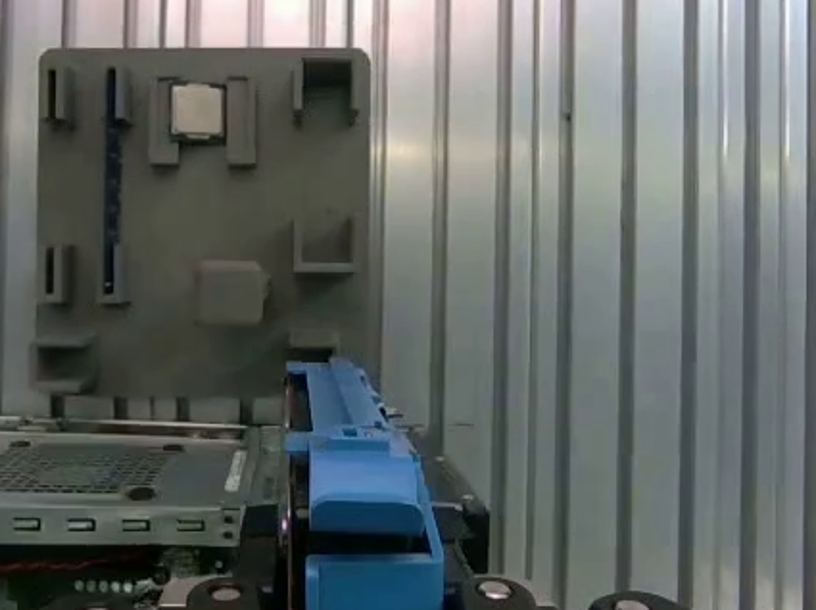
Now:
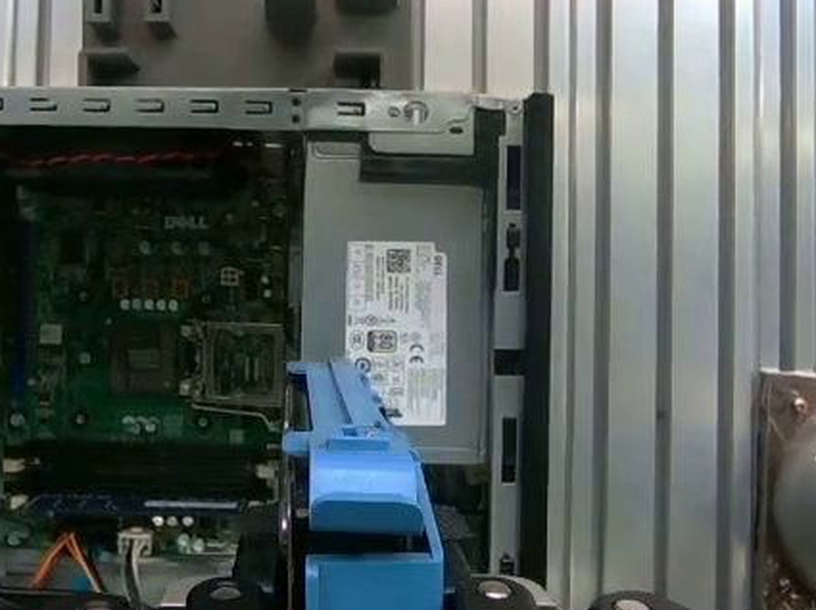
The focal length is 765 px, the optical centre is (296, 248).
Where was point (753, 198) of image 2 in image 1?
[718, 460]
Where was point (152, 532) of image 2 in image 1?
out of view
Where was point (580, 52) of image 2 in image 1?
[542, 313]
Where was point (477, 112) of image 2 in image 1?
hidden
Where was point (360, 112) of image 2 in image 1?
hidden
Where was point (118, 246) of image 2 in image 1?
hidden
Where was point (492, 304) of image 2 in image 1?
out of view
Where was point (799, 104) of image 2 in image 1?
[765, 363]
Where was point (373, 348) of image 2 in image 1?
out of view
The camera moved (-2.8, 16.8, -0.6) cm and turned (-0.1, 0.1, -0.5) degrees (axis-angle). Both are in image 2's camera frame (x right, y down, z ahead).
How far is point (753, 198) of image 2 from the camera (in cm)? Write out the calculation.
Match in image 1: (718, 460)
Lens distortion: small
Without the rotation = (718, 460) rotated by (0.1, -0.1, 0.5) degrees = (714, 462)
Parallax in y = 462 − 198 = 264 px
Pixels from centre = 462 − 248 = 214 px
Depth = (focal length × move down − pixels from centre × move ahead) / parallax = (765 × 16.8 − 214 × (-0.6)) / 264 = (12852 − (-128.4)) / 264 = 12980.4 / 264 = 49.2 cm
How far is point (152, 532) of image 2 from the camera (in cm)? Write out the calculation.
Match in image 1: out of view, so can't triangulate
Depth by eye ≈ 44.6 cm
